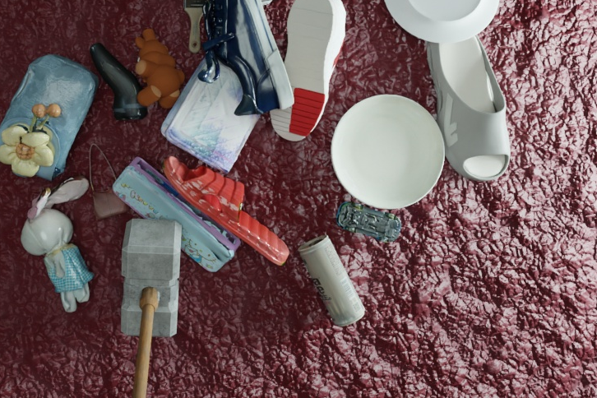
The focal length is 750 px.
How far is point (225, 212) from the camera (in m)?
1.138
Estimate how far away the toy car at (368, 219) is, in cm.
120.9
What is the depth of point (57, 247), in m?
1.118
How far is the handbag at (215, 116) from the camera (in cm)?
119.5
